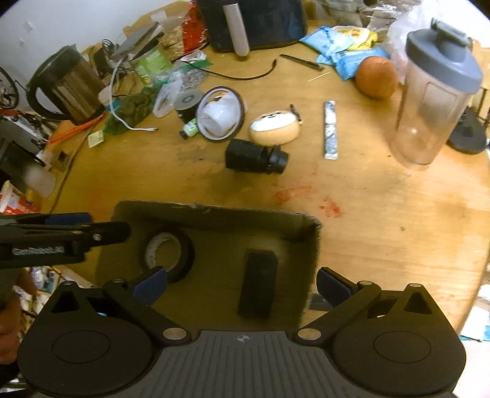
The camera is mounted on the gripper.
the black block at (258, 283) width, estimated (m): 0.036
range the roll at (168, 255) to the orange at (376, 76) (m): 0.416
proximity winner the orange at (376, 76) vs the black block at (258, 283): black block
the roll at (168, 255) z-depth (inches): 11.2
